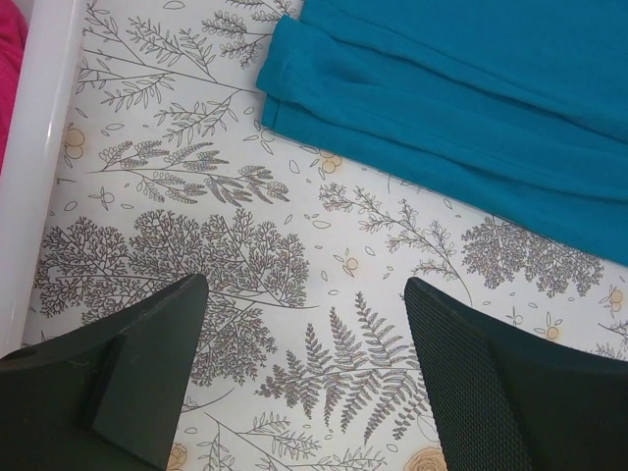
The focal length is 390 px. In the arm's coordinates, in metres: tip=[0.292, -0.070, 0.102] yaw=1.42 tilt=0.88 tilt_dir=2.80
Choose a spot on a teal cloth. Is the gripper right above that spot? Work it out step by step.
Teal cloth: pixel (360, 88)
Where the gripper would land: (272, 265)
Gap right in the picture ≈ 0.051 m
Gap up in the picture ≈ 0.108 m
Picture right, in the arm's axes = (cos(yaw), sin(yaw)) = (cos(1.42), sin(1.42)) = (0.150, 0.989)
Picture up, in the arm's axes = (-sin(yaw), cos(yaw)) = (-0.989, 0.150)
Move = gap right × picture right + gap up × picture up = 0.051 × (0.150, 0.989) + 0.108 × (-0.989, 0.150) = (-0.099, 0.067) m
Goal = tip + move = (0.292, -0.070) + (-0.099, 0.067) = (0.193, -0.003) m
Distance to move = √((-0.099)² + 0.067²) = 0.120 m
Lined up (within 0.02 m)? 0.120 ≥ 0.02, so no
